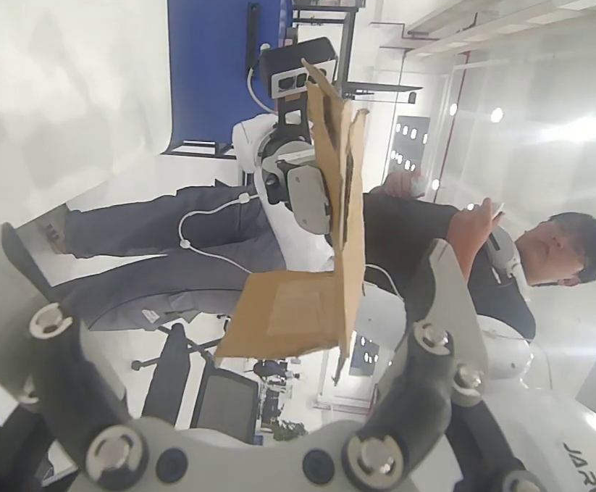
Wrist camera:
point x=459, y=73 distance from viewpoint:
731.6cm.
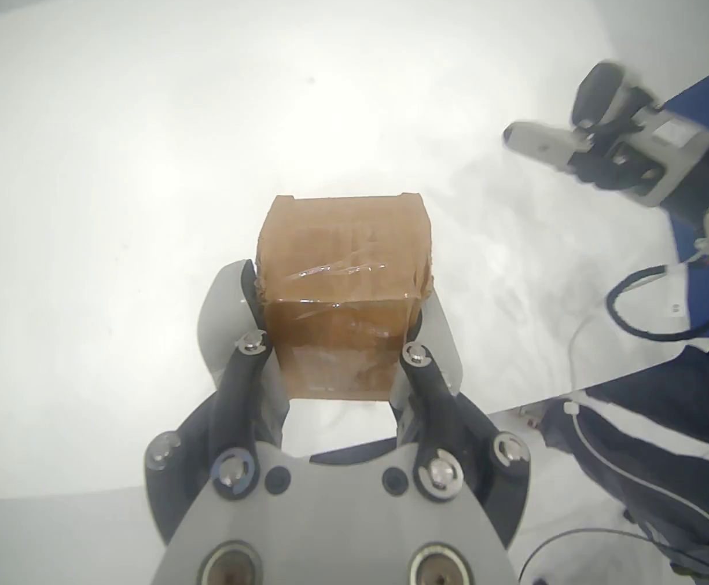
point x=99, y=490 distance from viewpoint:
24.5cm.
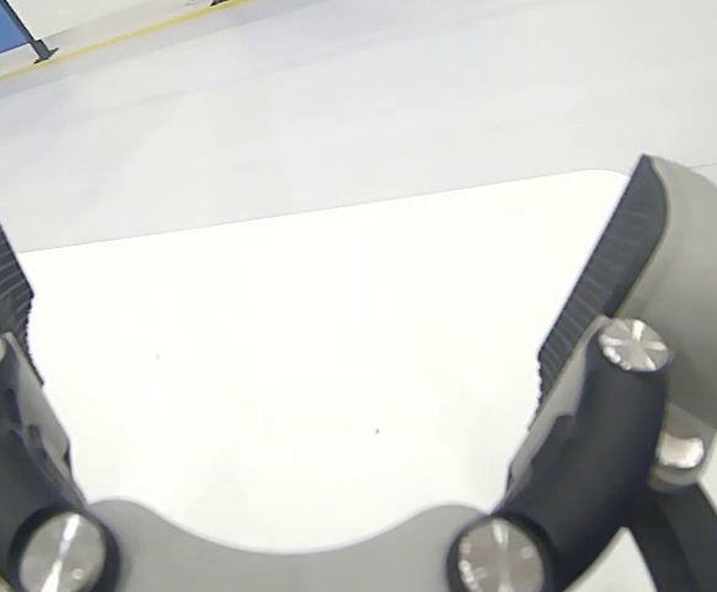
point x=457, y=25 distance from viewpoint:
216.2cm.
